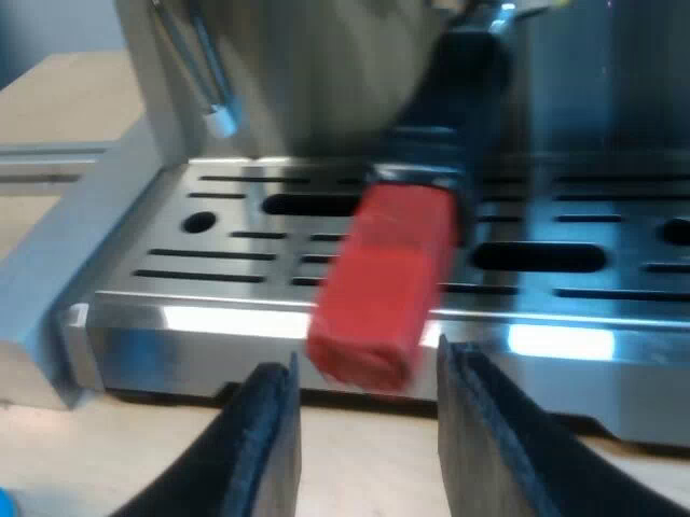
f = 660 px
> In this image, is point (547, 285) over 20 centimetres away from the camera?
yes
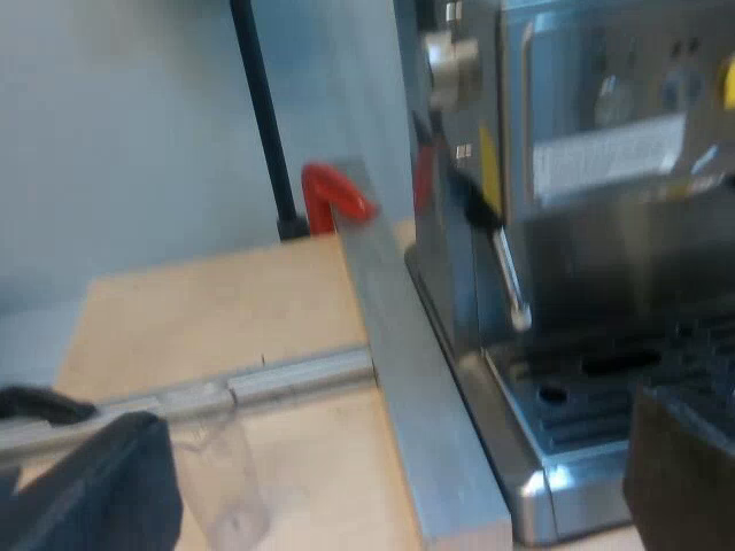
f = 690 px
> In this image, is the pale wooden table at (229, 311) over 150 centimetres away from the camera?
no
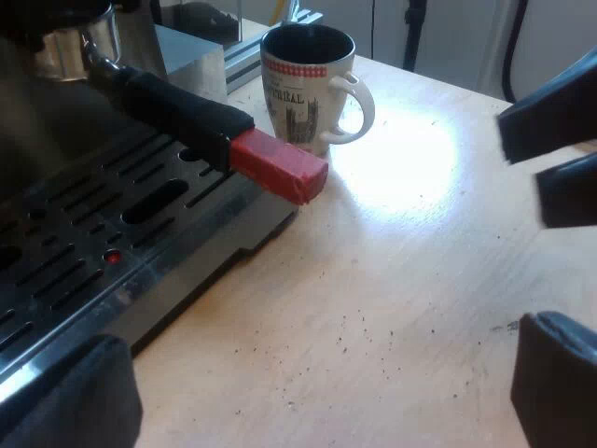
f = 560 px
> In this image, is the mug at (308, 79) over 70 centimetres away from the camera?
no
